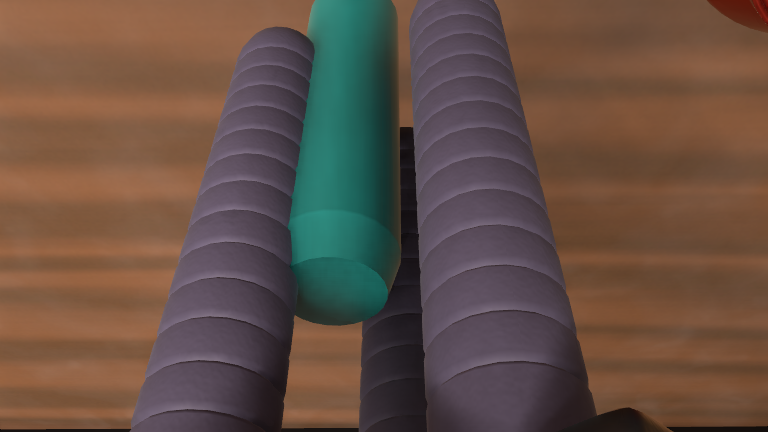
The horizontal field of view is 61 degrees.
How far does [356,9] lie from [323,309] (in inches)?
2.61

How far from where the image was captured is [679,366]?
0.410 meters

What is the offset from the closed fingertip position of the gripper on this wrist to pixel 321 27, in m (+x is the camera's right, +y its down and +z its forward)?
(-0.012, -0.006, -0.007)

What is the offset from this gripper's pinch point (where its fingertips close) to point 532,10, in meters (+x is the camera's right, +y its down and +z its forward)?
(0.056, -0.045, 0.103)

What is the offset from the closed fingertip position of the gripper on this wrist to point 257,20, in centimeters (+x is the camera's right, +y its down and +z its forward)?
(-4.7, -4.2, 10.7)

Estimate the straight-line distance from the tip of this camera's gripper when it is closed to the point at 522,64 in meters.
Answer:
0.135

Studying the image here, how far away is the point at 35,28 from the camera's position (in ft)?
0.810

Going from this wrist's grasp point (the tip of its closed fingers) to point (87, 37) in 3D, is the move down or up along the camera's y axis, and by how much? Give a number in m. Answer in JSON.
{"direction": "up", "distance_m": 0.037}

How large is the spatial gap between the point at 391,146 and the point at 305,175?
0.018 metres

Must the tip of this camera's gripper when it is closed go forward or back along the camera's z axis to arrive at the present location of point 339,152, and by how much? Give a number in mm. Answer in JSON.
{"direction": "back", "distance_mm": 37}

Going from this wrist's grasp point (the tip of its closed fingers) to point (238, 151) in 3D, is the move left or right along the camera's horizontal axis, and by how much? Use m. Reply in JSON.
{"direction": "left", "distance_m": 0.021}

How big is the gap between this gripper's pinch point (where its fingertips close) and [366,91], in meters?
0.026

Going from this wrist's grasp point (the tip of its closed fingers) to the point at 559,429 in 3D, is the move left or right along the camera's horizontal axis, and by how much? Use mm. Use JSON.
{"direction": "right", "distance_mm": 16}

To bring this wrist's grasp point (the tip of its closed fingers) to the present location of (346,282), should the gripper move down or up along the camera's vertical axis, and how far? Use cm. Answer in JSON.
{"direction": "down", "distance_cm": 4.0}

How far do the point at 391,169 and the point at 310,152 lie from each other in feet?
0.043

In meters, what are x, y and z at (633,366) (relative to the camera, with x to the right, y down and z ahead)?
(0.157, 0.095, 0.411)

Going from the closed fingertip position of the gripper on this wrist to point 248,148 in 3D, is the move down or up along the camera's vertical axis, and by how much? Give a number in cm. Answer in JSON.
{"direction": "down", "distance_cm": 2.1}

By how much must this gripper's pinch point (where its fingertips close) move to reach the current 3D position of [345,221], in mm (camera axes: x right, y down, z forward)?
(-5, 32, -46)

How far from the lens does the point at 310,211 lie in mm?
92

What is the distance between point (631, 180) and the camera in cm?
30.0
